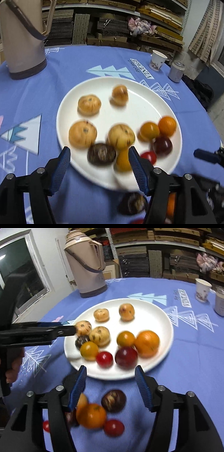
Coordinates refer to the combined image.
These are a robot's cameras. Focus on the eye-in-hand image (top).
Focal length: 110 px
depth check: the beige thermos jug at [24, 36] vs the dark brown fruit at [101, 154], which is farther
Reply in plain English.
Comparing how far the beige thermos jug at [24, 36] and the dark brown fruit at [101, 154] are from the camera, the farther is the beige thermos jug.
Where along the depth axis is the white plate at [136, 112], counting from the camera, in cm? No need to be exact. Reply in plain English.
The camera is separated from the white plate at [136, 112] by 25 cm.
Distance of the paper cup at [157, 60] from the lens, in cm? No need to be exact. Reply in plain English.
Seen from the camera, the paper cup at [157, 60] lies at a depth of 40 cm.
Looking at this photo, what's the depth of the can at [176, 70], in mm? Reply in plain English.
From the lens, the can at [176, 70] is about 366 mm away.
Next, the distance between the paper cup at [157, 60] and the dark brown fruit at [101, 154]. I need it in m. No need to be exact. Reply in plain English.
The estimated distance from the dark brown fruit at [101, 154] to the paper cup at [157, 60] is 0.46 m.
